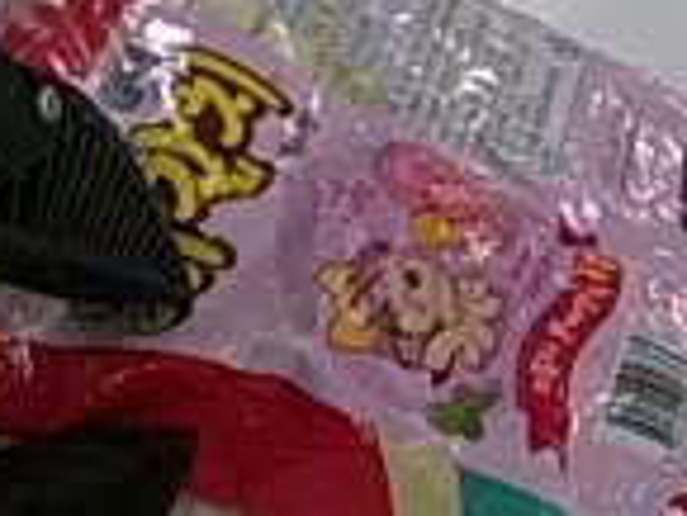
Compute the depth of pixel (679, 26) in camera coordinates.
[A] 1265 mm
[B] 494 mm
[C] 308 mm
[D] 790 mm
=> [B]
Compute the depth of pixel (225, 400) in camera coordinates.
[A] 58 mm
[B] 110 mm
[C] 385 mm
[D] 205 mm
=> [D]
Compute the depth of pixel (665, 26) in camera coordinates.
[A] 1028 mm
[B] 486 mm
=> [B]
Compute the depth of pixel (92, 362) in camera coordinates.
[A] 304 mm
[B] 201 mm
[C] 694 mm
[D] 459 mm
=> [B]
Compute the depth of pixel (660, 68) in camera coordinates.
[A] 832 mm
[B] 454 mm
[C] 2795 mm
[D] 1525 mm
=> [B]
Compute the depth of pixel (191, 504) in camera coordinates.
[A] 466 mm
[B] 98 mm
[C] 213 mm
[D] 1018 mm
=> [C]
how far pixel (679, 26) from pixel (92, 362)
[A] 384 mm
[B] 540 mm
=> [A]
the depth at pixel (442, 480)?
[A] 96 mm
[B] 45 mm
[C] 21 mm
[D] 205 mm
=> [D]
